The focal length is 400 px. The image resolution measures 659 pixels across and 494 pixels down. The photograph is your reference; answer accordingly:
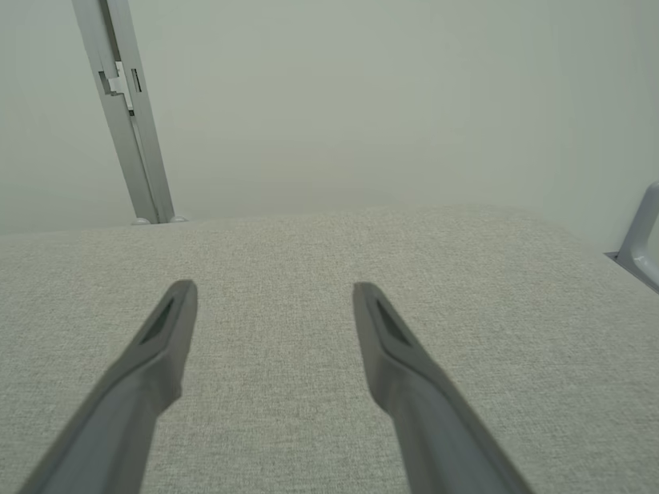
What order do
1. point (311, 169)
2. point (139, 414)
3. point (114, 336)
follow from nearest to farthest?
point (139, 414)
point (114, 336)
point (311, 169)

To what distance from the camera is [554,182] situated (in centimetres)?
81.4

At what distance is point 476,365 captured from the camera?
0.26 meters

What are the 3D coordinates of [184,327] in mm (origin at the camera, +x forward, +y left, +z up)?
(89, 34, -19)

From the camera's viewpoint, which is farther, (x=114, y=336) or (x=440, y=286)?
(x=440, y=286)

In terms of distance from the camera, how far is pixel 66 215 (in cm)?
68.7

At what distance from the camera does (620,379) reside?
26.0 centimetres

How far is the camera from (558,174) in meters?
0.81

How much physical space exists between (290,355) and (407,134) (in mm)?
557

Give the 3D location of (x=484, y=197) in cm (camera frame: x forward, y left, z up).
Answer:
(80.2, -28.5, 9.2)

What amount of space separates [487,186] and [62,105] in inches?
30.08

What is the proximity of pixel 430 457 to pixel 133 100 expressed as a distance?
699 mm

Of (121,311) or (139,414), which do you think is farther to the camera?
(121,311)

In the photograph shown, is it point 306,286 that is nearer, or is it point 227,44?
point 306,286

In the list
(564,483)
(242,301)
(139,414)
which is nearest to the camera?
(139,414)

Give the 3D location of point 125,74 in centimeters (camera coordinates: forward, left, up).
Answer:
(59.2, 32.3, 27.8)

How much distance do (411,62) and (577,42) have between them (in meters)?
0.26

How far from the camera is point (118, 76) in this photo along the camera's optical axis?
0.59 meters

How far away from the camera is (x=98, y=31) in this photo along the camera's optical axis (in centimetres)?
55.4

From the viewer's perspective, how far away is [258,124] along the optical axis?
0.67 metres

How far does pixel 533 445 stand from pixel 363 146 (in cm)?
57.4

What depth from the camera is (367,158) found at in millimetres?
729

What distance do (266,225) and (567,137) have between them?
2.016 feet
